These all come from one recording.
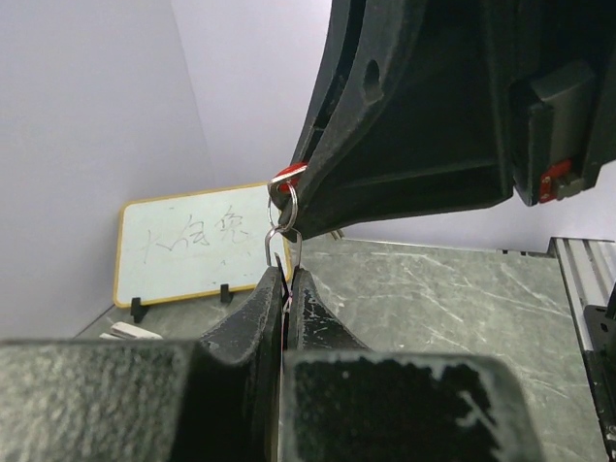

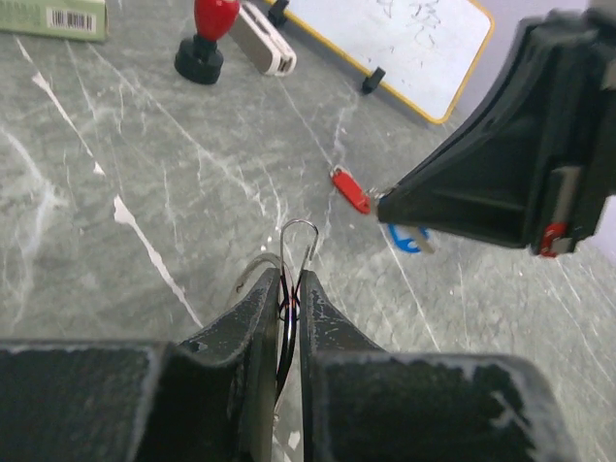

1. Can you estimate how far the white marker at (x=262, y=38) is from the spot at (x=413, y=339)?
About 33.0cm.
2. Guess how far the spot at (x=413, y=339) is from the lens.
About 28.2cm.
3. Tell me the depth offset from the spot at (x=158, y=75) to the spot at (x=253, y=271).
About -7.6cm.
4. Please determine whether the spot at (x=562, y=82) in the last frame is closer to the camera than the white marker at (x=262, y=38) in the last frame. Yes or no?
Yes.
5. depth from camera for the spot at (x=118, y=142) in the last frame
About 26.1cm.
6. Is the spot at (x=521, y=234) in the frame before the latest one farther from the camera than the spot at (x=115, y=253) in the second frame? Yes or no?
Yes.
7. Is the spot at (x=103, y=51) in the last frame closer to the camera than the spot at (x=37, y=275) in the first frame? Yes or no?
Yes.
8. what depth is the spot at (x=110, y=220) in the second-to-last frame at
About 68.4cm.
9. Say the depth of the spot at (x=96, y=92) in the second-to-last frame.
About 63.0cm.
